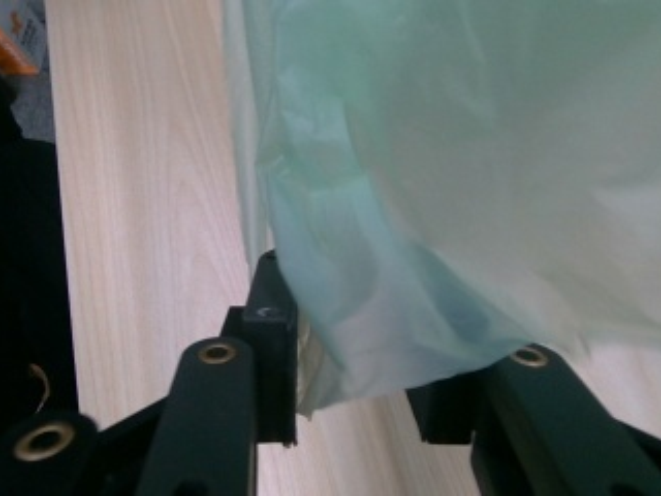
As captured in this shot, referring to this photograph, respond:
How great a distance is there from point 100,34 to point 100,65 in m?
0.026

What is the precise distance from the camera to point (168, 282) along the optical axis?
22.0cm

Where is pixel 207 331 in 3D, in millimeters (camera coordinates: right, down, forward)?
(-59, 40, 211)

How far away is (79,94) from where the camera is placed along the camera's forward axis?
26.2cm

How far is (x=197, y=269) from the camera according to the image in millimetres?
222

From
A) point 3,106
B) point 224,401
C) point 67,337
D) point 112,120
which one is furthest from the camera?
point 3,106

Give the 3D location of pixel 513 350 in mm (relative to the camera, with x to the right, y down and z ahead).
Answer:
(30, 17, 75)

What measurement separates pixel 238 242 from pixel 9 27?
1.187m

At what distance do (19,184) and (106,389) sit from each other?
24.3 cm

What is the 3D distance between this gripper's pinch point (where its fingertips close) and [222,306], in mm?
118

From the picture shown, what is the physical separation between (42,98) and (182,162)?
110.8 centimetres

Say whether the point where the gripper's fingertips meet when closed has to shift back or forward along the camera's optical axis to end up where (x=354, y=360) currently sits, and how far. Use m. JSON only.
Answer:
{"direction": "back", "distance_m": 0.031}

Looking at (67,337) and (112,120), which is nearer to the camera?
(112,120)

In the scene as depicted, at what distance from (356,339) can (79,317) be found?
18.5 cm

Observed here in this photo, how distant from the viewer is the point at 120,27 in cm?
27.9

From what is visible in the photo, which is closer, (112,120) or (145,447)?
(145,447)

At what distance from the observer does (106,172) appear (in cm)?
24.2

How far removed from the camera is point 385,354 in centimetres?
8.1

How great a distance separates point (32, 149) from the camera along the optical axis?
372mm

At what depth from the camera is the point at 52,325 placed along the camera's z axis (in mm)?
322

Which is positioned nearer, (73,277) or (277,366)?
(277,366)

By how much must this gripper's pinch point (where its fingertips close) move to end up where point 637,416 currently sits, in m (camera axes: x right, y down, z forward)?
(0.127, 0.064, 0.084)

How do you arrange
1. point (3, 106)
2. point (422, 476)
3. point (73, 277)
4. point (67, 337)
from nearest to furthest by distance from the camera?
1. point (422, 476)
2. point (73, 277)
3. point (67, 337)
4. point (3, 106)

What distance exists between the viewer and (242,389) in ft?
0.204

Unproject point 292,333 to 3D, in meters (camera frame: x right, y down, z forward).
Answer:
(-0.007, 0.015, 0.077)

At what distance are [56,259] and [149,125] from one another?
155 mm

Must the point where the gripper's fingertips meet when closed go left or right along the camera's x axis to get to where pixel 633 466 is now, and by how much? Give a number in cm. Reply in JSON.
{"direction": "right", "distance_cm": 3.2}
